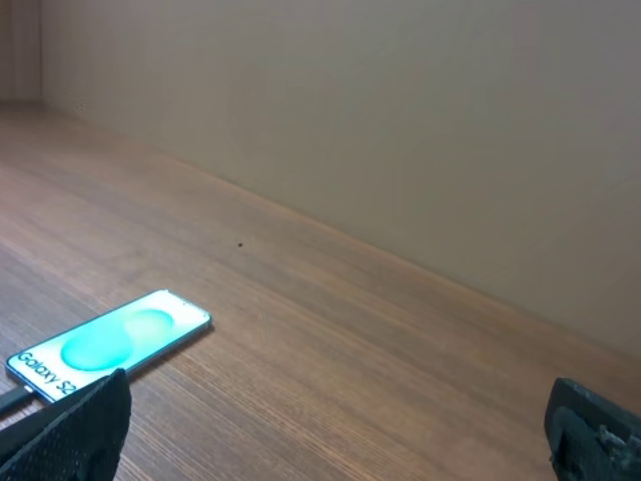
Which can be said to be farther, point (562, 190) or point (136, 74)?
point (136, 74)

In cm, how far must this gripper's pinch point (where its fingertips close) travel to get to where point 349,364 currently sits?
32.1

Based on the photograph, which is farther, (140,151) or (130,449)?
(140,151)

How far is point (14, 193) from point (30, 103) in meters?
0.473

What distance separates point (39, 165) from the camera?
2.120ft

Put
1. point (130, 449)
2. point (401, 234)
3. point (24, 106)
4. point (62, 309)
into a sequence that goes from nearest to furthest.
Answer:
point (130, 449) → point (62, 309) → point (401, 234) → point (24, 106)

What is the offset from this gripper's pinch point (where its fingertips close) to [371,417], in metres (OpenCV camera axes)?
(0.038, 0.109, 0.255)

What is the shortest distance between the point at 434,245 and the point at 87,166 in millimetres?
545

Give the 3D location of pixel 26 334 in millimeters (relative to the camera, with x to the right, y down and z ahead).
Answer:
(-231, 74, 347)

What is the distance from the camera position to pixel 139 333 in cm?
36.8

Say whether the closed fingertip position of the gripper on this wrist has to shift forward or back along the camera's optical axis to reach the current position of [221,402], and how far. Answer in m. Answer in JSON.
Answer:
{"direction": "forward", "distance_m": 0.236}

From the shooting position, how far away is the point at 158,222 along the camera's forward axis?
571mm

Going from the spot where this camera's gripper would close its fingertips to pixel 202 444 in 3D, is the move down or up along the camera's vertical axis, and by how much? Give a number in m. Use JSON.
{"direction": "down", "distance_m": 0.103}

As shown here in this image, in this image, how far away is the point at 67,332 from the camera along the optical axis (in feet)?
1.151

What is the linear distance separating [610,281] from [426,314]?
24.2cm

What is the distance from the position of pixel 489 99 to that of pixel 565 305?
0.947 ft

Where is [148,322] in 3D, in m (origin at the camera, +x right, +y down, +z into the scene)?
(-0.148, 0.071, 0.382)

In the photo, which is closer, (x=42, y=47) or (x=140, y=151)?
(x=140, y=151)

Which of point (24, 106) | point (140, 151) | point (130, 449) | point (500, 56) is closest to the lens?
point (130, 449)

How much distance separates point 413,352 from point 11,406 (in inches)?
13.24

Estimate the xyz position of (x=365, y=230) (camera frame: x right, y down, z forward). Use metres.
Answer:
(0.071, -0.016, 0.673)

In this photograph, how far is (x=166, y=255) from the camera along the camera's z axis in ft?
1.651

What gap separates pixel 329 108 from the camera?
647 millimetres

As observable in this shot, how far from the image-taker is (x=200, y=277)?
0.479 m

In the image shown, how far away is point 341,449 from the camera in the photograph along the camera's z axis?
31.5cm

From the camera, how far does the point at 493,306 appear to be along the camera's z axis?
1.890ft

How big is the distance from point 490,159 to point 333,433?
40.2 centimetres
